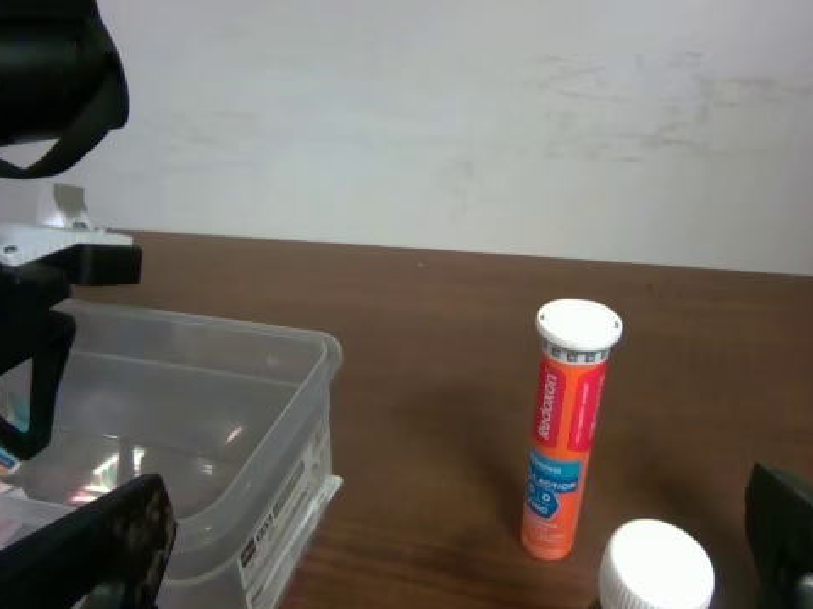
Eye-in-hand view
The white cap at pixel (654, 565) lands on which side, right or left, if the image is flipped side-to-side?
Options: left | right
left
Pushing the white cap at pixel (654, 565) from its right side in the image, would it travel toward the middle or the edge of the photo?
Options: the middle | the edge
the middle
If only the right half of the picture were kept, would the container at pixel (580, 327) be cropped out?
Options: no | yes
no
